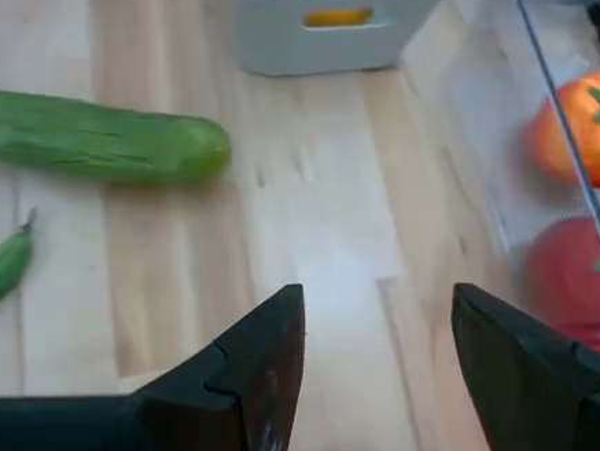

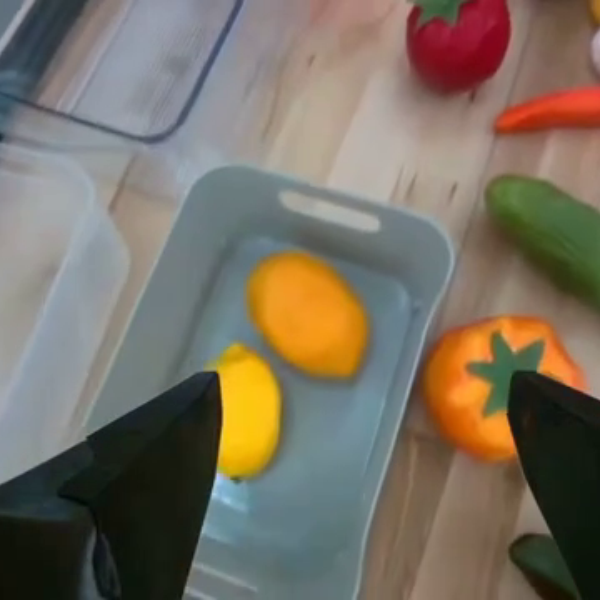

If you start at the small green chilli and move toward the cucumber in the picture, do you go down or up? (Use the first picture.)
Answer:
up
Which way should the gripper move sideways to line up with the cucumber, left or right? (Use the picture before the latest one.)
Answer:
left
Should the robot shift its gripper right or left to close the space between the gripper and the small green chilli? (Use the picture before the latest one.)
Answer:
left
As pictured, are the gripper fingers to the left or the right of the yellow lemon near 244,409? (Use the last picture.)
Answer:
right
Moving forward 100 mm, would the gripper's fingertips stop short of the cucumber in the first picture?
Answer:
yes
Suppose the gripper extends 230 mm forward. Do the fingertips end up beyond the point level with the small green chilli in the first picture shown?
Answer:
yes
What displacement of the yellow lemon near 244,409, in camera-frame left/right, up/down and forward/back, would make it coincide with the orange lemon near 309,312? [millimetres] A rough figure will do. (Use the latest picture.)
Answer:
right: 33 mm; up: 49 mm; forward: 3 mm
